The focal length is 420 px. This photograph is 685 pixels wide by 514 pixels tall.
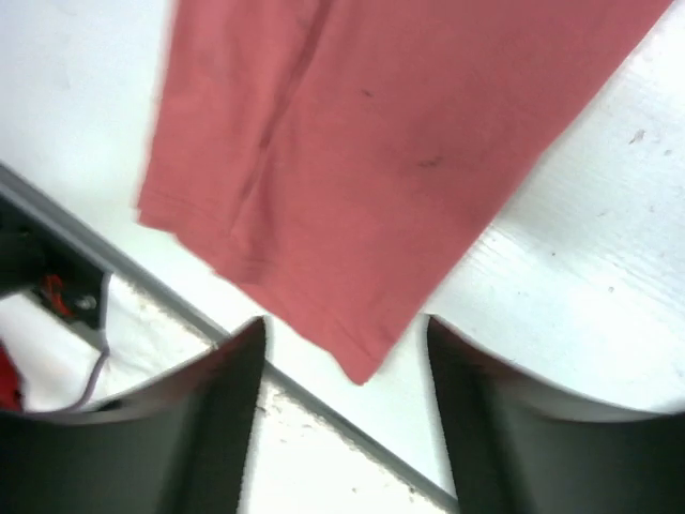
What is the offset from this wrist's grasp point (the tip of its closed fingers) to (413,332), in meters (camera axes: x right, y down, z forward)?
(0.043, 0.028, 0.131)

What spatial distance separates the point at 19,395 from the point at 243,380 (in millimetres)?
624

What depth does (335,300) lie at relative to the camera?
28.6cm

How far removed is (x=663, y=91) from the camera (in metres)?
0.184

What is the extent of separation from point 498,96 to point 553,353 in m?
0.149

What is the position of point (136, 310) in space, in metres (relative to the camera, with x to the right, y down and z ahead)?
(-0.196, 0.042, 0.381)

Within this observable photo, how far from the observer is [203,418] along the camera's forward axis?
0.086m

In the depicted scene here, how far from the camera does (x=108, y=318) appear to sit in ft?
1.325

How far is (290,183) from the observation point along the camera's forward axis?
0.269m

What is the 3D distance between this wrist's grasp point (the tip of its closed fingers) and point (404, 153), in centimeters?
12.0

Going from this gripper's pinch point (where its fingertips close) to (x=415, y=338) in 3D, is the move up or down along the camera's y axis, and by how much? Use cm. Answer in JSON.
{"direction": "down", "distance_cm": 3.2}

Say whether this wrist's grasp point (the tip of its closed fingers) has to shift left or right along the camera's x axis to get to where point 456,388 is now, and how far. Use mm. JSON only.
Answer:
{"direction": "right", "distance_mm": 29}

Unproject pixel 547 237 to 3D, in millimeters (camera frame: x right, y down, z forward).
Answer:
(105, -14, 225)

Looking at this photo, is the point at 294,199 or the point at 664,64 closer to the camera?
the point at 664,64

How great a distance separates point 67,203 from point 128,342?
5.55 inches

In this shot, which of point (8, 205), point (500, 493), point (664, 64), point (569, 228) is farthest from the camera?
point (8, 205)

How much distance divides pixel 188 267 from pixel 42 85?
193mm

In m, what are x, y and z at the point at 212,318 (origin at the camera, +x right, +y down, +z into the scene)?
(-0.118, 0.047, 0.359)

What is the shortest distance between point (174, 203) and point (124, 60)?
10.8 centimetres

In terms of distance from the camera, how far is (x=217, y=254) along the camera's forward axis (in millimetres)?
319

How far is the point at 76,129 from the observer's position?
0.346 metres

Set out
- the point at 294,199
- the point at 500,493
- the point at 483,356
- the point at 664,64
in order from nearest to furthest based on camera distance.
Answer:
the point at 500,493
the point at 483,356
the point at 664,64
the point at 294,199

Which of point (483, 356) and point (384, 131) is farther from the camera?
point (384, 131)

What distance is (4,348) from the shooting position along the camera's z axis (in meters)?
0.532

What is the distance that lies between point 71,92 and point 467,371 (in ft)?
1.247

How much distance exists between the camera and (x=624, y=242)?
21.1 centimetres

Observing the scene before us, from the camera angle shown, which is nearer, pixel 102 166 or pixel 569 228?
pixel 569 228
